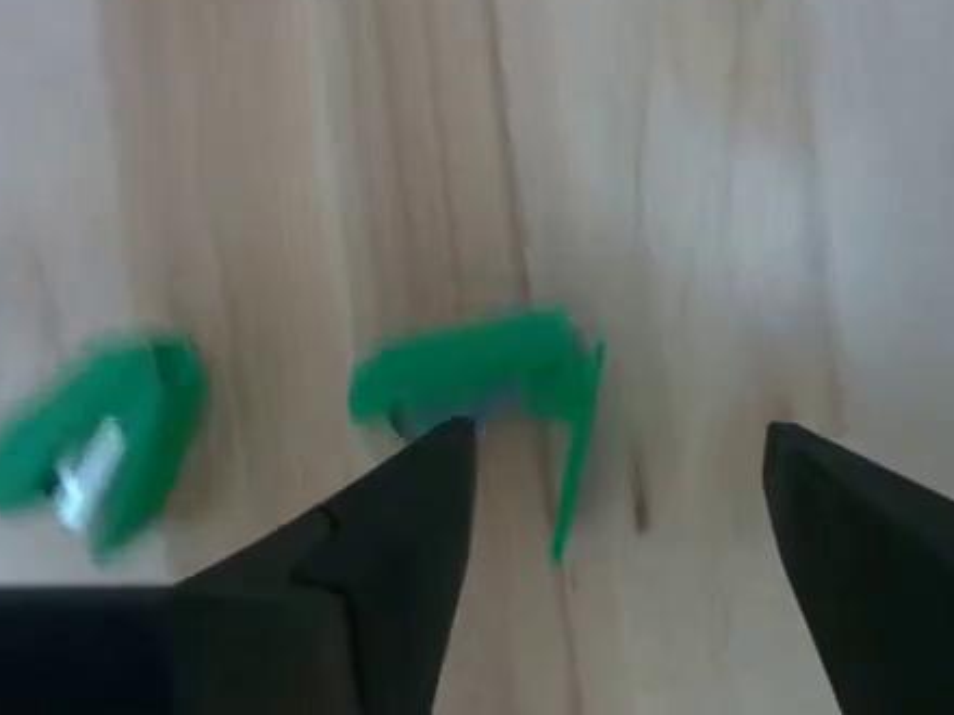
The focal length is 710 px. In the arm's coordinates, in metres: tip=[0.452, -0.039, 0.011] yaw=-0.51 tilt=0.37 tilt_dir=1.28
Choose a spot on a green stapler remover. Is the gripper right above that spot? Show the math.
Green stapler remover: pixel (491, 378)
Spot straight below the gripper: (628, 431)
Error right in the image ~ -0.022 m
Error up in the image ~ 0.011 m
Image right, in the arm's axes = (cos(yaw), sin(yaw)) = (cos(-0.51), sin(-0.51)) = (0.873, -0.488)
Image up, in the arm's axes = (-sin(yaw), cos(yaw)) = (0.488, 0.873)
Move = error right * image right + error up * image up = -0.022 * (0.873, -0.488) + 0.011 * (0.488, 0.873) = (-0.014, 0.020) m
New position = tip + move = (0.452, -0.039) + (-0.014, 0.020) = (0.438, -0.019) m
Length of the move = sqrt((-0.014)**2 + 0.020**2) = 0.024 m
Lined up (within 0.02 m)? 0.024 >= 0.02, so no
